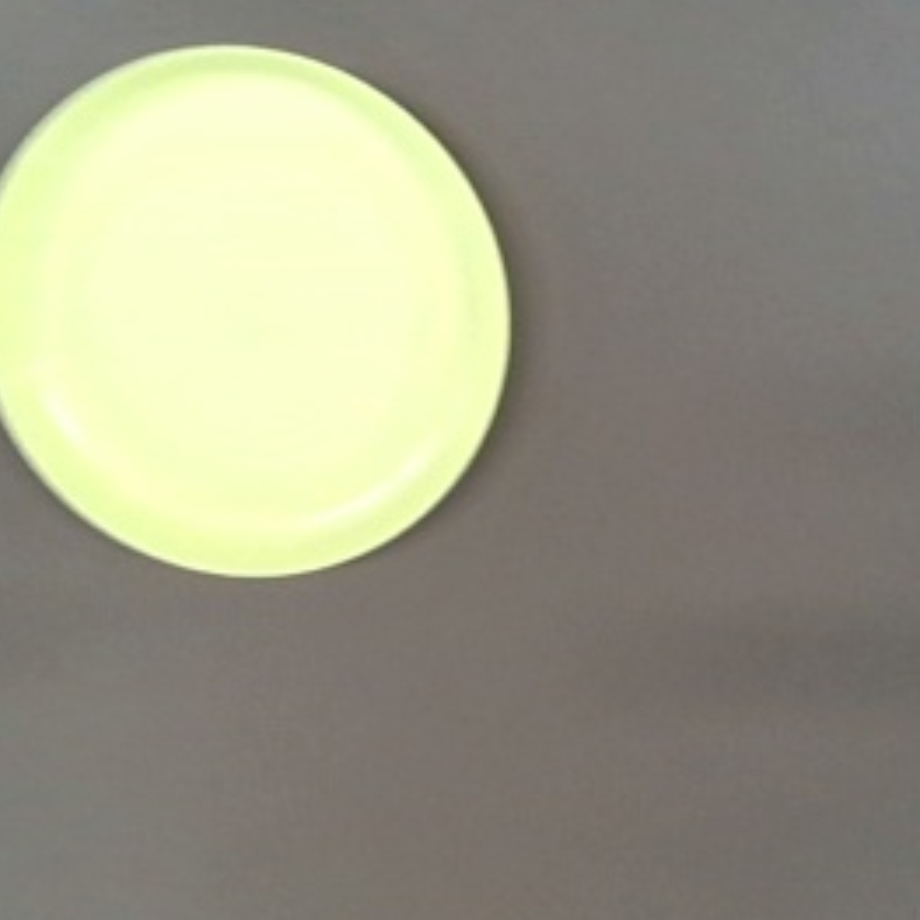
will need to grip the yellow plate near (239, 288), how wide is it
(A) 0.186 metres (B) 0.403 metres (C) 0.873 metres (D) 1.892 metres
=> A
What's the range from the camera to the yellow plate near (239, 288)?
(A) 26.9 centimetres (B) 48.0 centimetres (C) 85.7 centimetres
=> B
